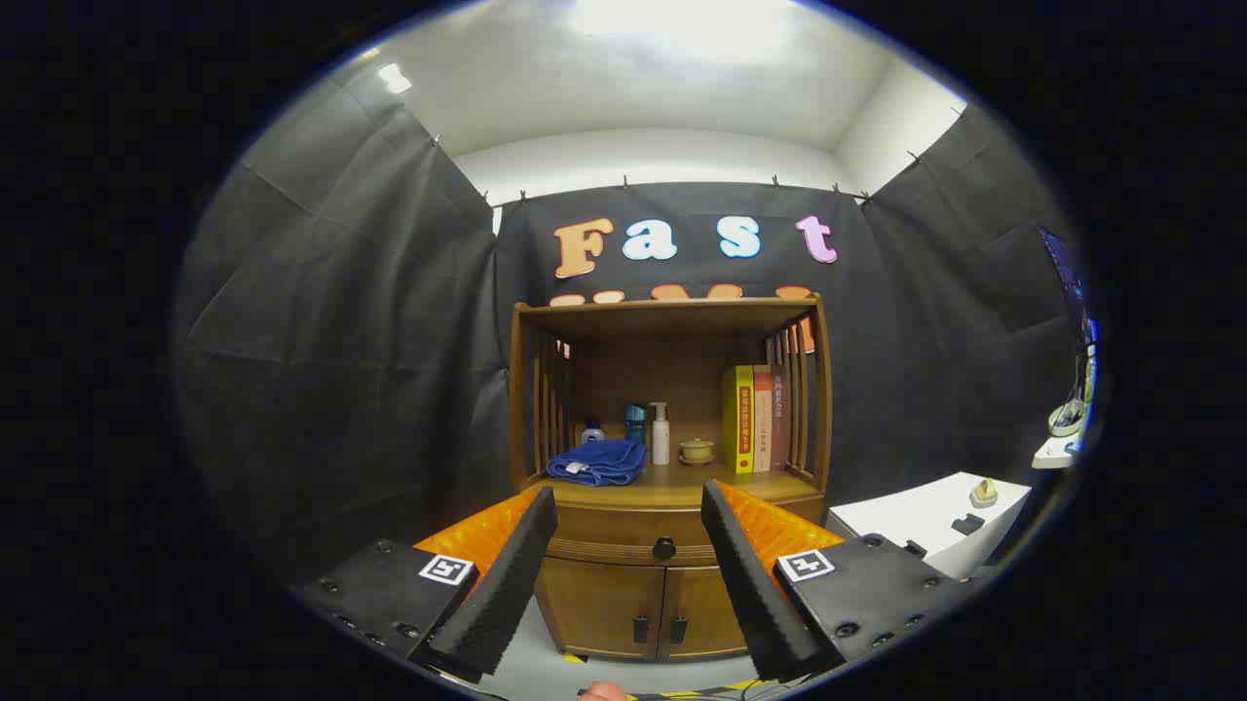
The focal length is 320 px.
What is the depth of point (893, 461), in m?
1.089
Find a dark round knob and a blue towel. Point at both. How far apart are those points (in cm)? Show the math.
Dark round knob: at (664, 548), depth ≈ 46.9 cm
Blue towel: at (612, 459), depth ≈ 67.5 cm
Offset across the image ≈ 16.5 cm
Depth offset = 67.5 - 46.9 = 20.6 cm
Distance = sqrt(offset across the image^2 + depth offset^2) = sqrt(16.5^2 + 20.6^2) = 26.4 cm
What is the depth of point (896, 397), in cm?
114.8
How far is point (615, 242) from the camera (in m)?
1.529
